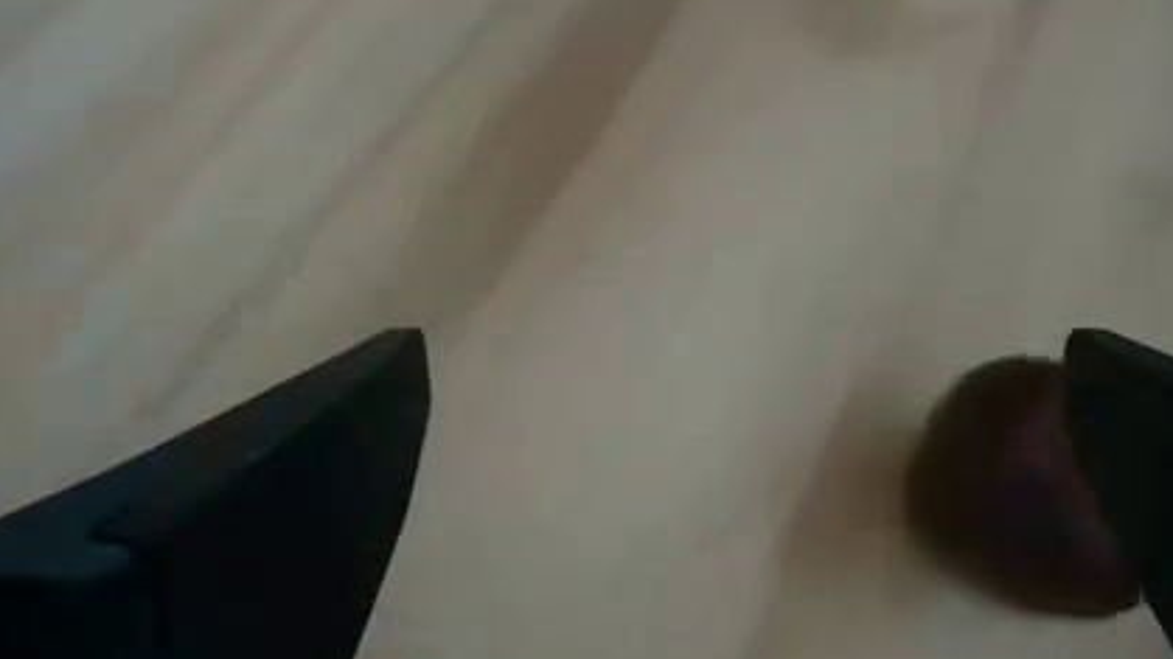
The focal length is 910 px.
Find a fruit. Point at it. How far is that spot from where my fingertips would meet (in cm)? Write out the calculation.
Where the fingertips would meet: pixel (759, 377), depth ≈ 11.0 cm
Fruit: pixel (1000, 508), depth ≈ 22.1 cm
Forward = object depth − fingertip depth = 22.1 − 11.0 = 11.1 cm
Right of the fingertips ≈ 6.9 cm
Down from the fingertips ≈ 5.2 cm
Distance = √(forward² + right² + down²) = √(11.1² + 6.9² + 5.2²) = 14.1 cm
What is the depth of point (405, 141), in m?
0.267
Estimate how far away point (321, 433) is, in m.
0.080
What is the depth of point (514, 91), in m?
0.284
